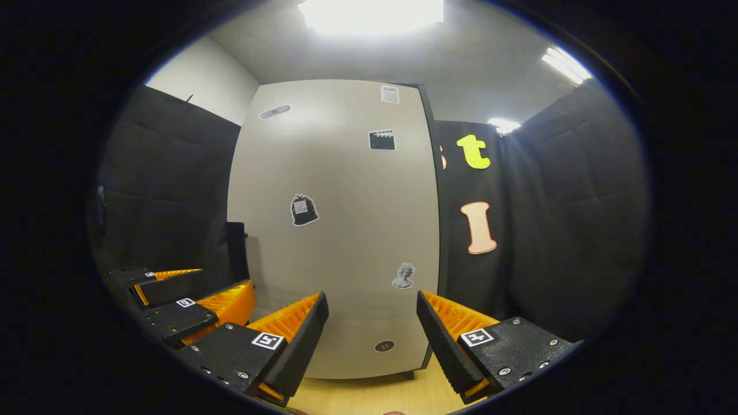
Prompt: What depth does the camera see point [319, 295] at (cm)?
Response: 13.6 cm.

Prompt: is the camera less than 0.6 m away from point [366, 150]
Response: Yes.

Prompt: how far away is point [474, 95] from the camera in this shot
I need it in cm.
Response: 96.7 cm.

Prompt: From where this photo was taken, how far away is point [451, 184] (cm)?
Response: 87.8 cm.

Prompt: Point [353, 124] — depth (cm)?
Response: 25.9 cm.

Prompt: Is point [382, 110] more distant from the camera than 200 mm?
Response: Yes.

